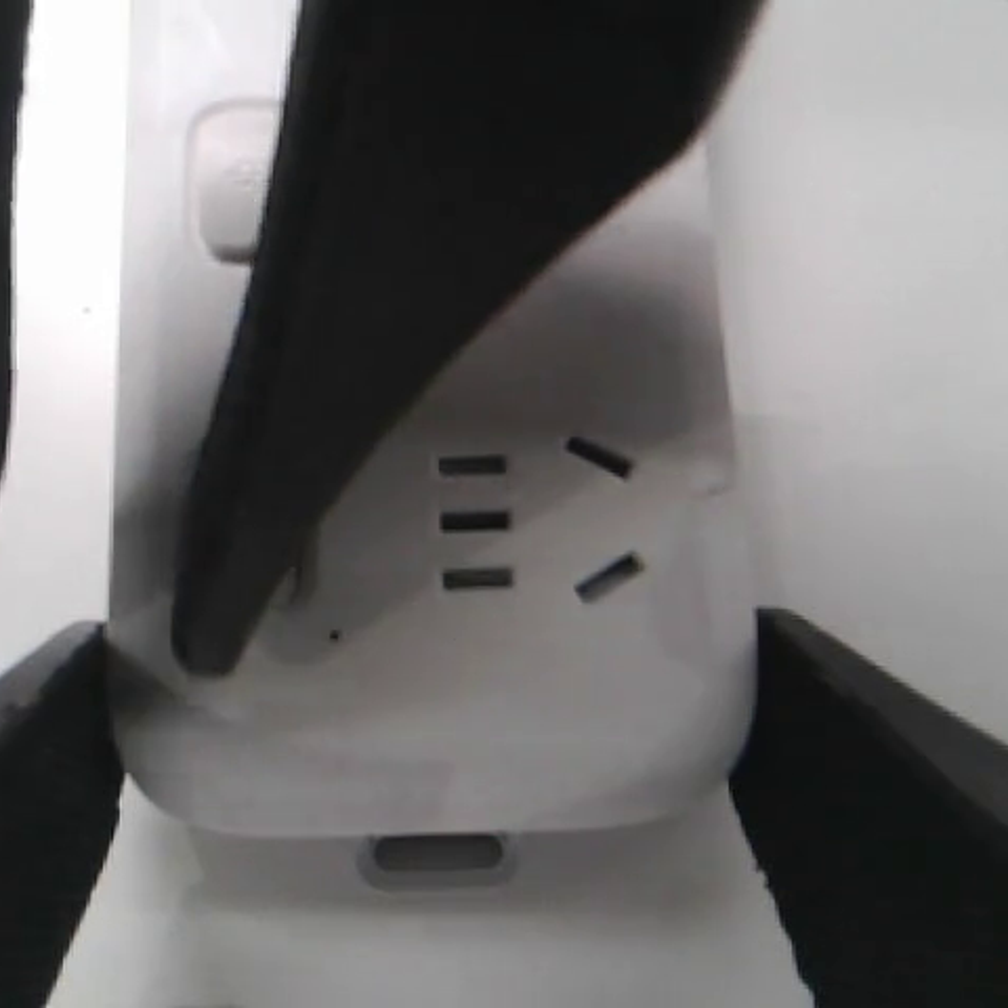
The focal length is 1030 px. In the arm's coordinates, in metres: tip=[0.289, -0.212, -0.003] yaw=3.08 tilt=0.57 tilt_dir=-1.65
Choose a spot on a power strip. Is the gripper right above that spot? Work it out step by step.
Power strip: at (444, 717)
Where the gripper would land: (432, 733)
Error right in the image: about 0.001 m
Error up in the image: about 0.002 m
Image right, in the arm's axes = (cos(yaw), sin(yaw)) = (cos(3.08), sin(3.08)) = (-0.998, 0.062)
Image up, in the arm's axes = (-sin(yaw), cos(yaw)) = (-0.062, -0.998)
Move = error right * image right + error up * image up = 0.001 * (-0.998, 0.062) + 0.002 * (-0.062, -0.998) = (-0.001, -0.002) m
Goal = tip + move = (0.289, -0.212) + (-0.001, -0.002) = (0.288, -0.214) m
Distance to move = sqrt((-0.001)^2 + (-0.002)^2) = 0.002 m
Lined up (within 0.02 m)? 0.002 < 0.02, so yes
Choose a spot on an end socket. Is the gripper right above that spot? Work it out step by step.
End socket: at (517, 515)
Where the gripper would land: (432, 733)
Error right in the image: about 0.009 m
Error up in the image: about 0.024 m
Image right, in the arm's axes = (cos(yaw), sin(yaw)) = (cos(3.08), sin(3.08)) = (-0.998, 0.062)
Image up, in the arm's axes = (-sin(yaw), cos(yaw)) = (-0.062, -0.998)
Move = error right * image right + error up * image up = 0.009 * (-0.998, 0.062) + 0.024 * (-0.062, -0.998) = (-0.010, -0.023) m
Goal = tip + move = (0.289, -0.212) + (-0.010, -0.023) = (0.279, -0.235) m
Distance to move = sqrt((-0.010)^2 + (-0.023)^2) = 0.025 m
Lined up (within 0.02 m)? 0.025 >= 0.02, so no
